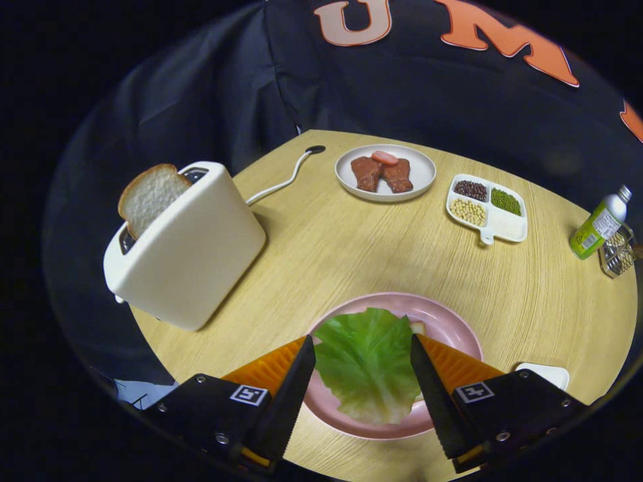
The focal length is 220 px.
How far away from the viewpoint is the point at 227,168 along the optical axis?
88.2 centimetres

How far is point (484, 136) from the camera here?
0.404 meters

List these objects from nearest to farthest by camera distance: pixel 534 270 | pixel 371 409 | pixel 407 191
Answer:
1. pixel 371 409
2. pixel 534 270
3. pixel 407 191

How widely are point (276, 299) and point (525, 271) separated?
15.01 inches

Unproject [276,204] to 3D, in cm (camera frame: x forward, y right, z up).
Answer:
(43.8, -9.4, 8.5)

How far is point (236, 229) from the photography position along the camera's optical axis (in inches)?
11.12

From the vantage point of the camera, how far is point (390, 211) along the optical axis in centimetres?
36.2

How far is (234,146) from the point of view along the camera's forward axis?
32.82 inches

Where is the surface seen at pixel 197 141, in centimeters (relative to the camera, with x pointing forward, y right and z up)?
(68.0, -51.4, 44.4)

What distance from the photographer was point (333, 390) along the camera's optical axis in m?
0.167

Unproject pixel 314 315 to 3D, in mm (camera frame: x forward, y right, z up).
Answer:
(270, -12, -110)

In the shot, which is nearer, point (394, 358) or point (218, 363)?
point (394, 358)

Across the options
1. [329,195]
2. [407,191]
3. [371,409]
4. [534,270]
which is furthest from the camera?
[329,195]

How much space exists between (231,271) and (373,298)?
0.660ft

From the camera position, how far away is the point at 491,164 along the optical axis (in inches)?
17.49

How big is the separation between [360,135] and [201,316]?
0.657 metres

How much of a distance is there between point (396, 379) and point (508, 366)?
15.9 cm

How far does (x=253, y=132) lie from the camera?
0.816 metres

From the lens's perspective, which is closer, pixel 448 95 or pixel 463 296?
pixel 463 296

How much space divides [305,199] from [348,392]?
0.375 metres

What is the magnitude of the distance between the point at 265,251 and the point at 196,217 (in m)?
0.157

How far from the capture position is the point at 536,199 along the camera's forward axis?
1.000 feet

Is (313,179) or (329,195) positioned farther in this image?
(313,179)
